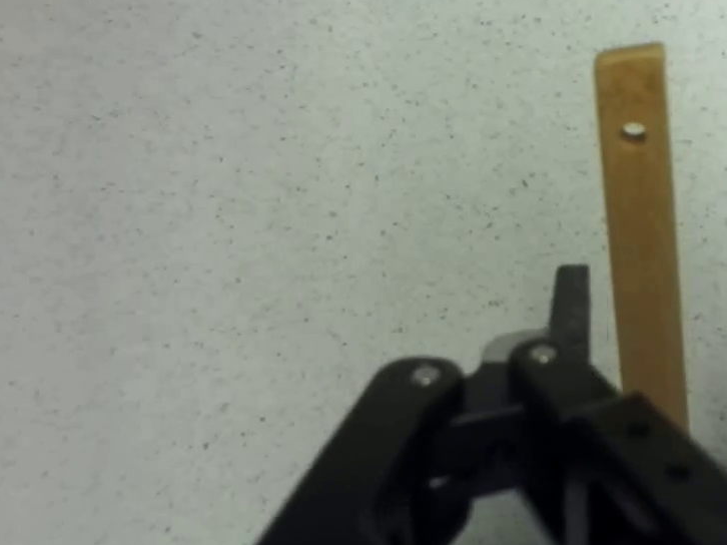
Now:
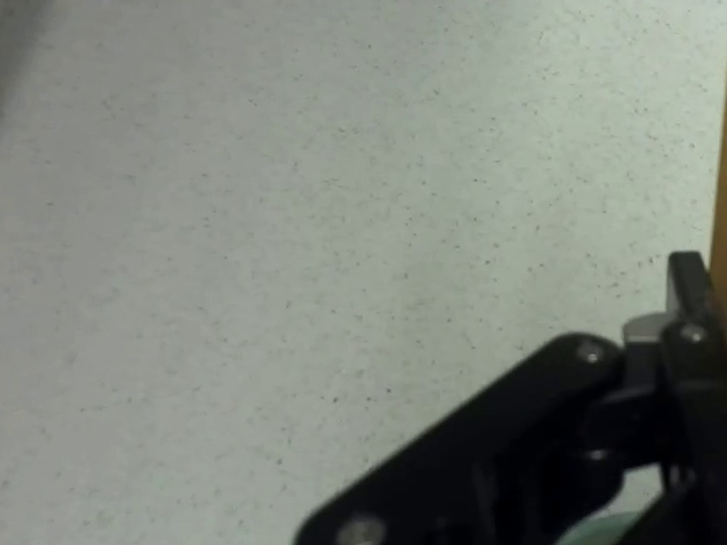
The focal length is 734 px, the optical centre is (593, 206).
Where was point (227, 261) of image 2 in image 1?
[20, 317]
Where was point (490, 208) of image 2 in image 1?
[310, 168]
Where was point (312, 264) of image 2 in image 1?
[122, 294]
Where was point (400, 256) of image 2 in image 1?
[222, 257]
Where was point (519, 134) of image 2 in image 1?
[317, 62]
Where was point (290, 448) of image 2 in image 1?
[175, 509]
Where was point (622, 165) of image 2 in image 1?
[457, 69]
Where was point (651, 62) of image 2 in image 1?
out of view
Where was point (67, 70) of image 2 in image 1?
out of view
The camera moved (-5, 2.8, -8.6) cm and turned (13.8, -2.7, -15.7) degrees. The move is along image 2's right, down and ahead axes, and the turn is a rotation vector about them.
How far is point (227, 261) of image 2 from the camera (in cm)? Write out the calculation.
In image 1: (20, 317)
Lens distortion: small
Without the rotation = (20, 317) rotated by (-13.8, 2.7, 15.7) degrees = (20, 337)
Parallax in x = 20 - 227 = -207 px
Pixels from centre = 20 - 593 = -573 px
Depth = (focal length · move right - pixels from centre · move ahead) / parallax = (734 · (-5) - (-573) · (-8.6)) / (-207) = (-3670 - 4927.8) / (-207) = -8597.8 / (-207) = 41.5 cm
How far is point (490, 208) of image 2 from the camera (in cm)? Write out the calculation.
In image 1: (310, 168)
Lens distortion: small
Without the rotation = (310, 168) rotated by (-13.8, 2.7, 15.7) degrees = (344, 273)
Parallax in x = 344 - 490 = -146 px
Pixels from centre = 344 - 593 = -249 px
Depth = (focal length · move right - pixels from centre · move ahead) / parallax = (734 · (-5) - (-249) · (-8.6)) / (-146) = (-3670 - 2141.4) / (-146) = -5811.4 / (-146) = 39.8 cm
